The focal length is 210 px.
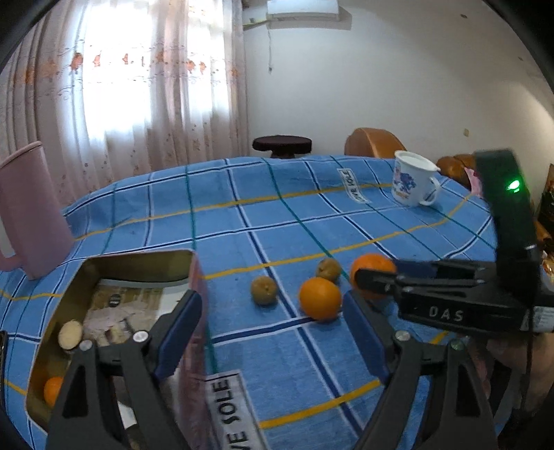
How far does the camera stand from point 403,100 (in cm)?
169.3

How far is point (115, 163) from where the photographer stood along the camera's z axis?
873mm

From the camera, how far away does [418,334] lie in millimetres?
146

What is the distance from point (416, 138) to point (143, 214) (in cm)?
275.3

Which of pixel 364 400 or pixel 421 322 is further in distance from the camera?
pixel 364 400

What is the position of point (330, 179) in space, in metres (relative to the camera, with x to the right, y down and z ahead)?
(0.115, -0.111, 0.389)

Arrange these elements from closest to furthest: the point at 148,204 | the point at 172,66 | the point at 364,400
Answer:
the point at 364,400, the point at 148,204, the point at 172,66

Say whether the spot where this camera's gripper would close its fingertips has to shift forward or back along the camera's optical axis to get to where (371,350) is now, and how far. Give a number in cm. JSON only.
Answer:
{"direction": "back", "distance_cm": 5.9}

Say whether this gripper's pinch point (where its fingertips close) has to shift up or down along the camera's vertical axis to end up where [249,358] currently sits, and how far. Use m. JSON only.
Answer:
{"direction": "down", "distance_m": 0.060}

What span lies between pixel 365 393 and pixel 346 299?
0.087 meters

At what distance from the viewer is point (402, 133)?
1.913m

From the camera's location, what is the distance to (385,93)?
1.718m

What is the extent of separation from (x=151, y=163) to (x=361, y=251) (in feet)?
4.379

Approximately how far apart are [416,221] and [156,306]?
0.408 meters

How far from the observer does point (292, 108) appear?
2.098 m

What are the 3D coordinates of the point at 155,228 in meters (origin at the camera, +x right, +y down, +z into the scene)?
(-0.182, -0.013, 0.300)

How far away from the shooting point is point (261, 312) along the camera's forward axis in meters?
0.183

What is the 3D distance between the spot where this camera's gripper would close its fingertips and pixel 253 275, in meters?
0.093

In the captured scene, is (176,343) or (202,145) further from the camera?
(202,145)

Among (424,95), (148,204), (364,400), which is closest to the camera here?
(364,400)

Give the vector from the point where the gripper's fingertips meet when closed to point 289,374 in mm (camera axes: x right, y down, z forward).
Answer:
(14, 67, 3)

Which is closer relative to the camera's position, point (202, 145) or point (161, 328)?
point (161, 328)

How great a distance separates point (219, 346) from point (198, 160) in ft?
5.452

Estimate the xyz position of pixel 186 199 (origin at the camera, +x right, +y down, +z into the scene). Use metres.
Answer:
(-0.146, -0.064, 0.341)

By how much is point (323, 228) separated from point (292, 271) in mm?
101

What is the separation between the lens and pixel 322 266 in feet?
0.668

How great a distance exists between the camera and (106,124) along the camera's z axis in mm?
725
